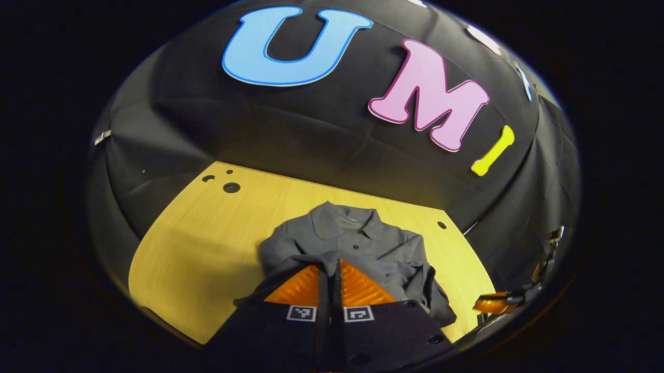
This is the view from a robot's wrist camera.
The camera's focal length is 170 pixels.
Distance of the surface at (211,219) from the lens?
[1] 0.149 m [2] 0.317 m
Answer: 2
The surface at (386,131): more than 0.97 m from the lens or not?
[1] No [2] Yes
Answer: 1
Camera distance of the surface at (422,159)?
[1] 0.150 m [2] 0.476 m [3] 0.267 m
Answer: 2
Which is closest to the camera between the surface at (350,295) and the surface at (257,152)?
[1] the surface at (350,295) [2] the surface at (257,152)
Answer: 1
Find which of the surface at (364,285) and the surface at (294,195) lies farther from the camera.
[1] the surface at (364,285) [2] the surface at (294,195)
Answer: 2
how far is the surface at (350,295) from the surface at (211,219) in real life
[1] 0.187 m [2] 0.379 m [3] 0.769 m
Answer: 2
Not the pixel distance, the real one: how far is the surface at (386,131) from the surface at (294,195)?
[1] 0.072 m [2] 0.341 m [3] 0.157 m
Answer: 2
